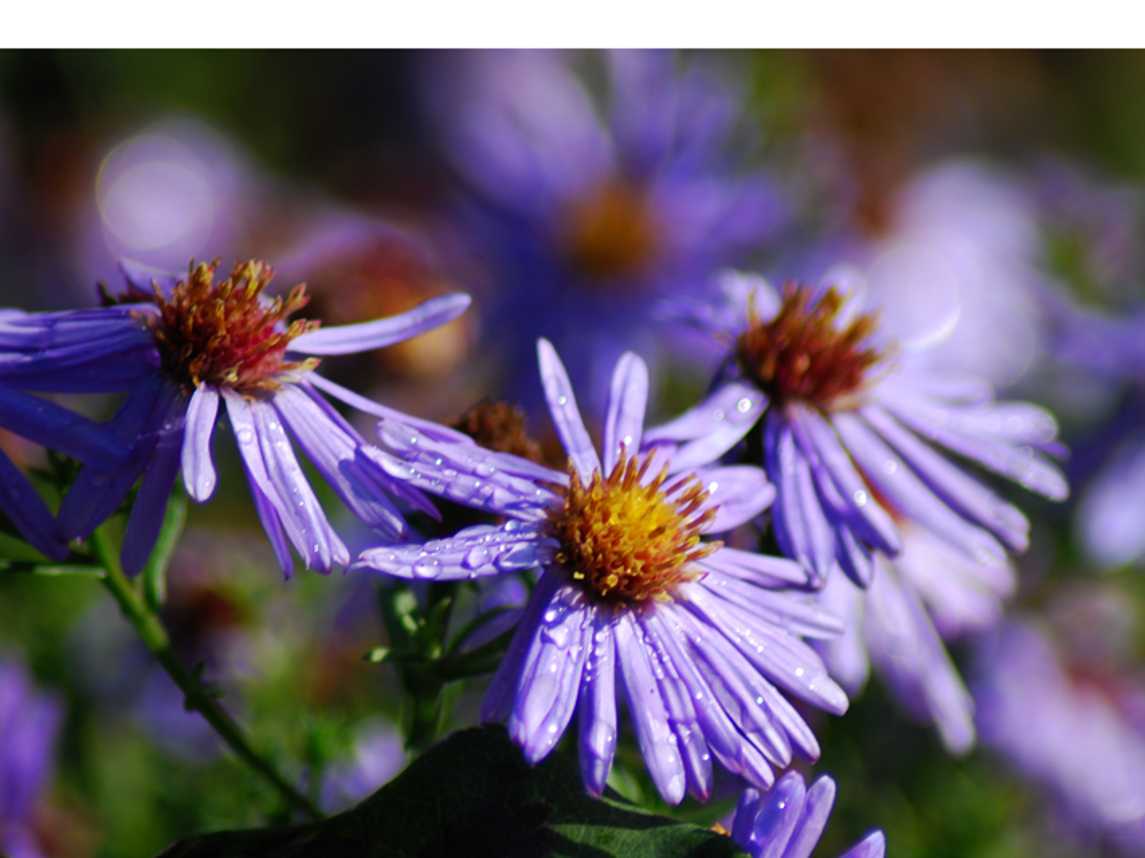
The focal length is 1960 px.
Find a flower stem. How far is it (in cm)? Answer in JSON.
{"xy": [187, 676], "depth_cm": 12.8}
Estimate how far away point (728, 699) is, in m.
0.116
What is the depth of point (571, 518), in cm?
12.0
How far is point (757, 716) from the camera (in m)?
0.115
